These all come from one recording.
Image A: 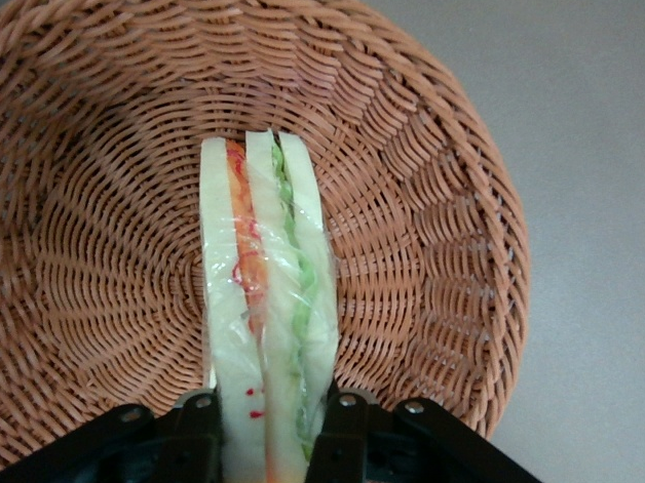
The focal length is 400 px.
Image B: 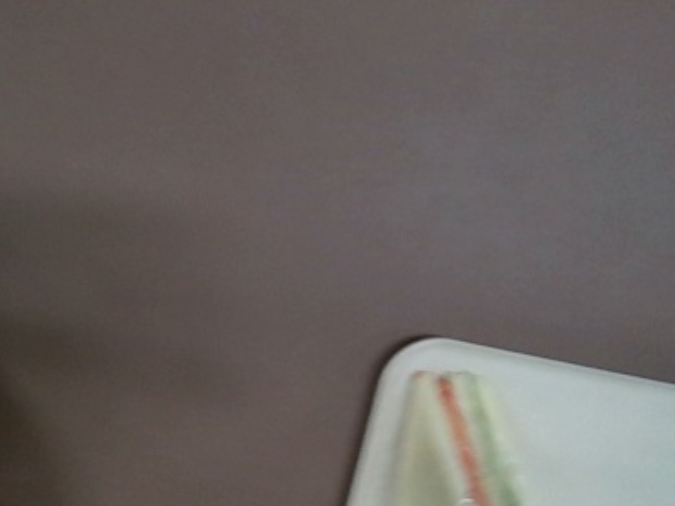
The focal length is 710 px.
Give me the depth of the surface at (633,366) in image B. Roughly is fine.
471 millimeters

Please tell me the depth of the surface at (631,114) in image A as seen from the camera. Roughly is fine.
213 millimeters

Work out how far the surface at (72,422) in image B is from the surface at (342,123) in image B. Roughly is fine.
249 millimeters

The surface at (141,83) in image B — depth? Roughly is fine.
411 millimeters

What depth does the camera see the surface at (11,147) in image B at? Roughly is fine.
404 millimeters

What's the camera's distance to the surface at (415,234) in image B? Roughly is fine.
443 millimeters

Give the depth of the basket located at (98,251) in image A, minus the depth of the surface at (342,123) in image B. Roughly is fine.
-213 millimeters

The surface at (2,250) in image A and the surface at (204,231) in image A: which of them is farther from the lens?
the surface at (2,250) in image A

